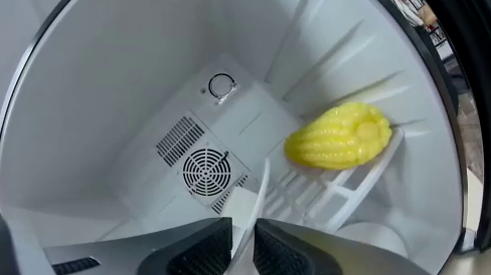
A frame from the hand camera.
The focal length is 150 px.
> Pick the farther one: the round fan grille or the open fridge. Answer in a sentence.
Comparing the round fan grille with the open fridge, the object at greater depth is the round fan grille.
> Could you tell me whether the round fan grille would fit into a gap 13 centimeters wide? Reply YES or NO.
YES
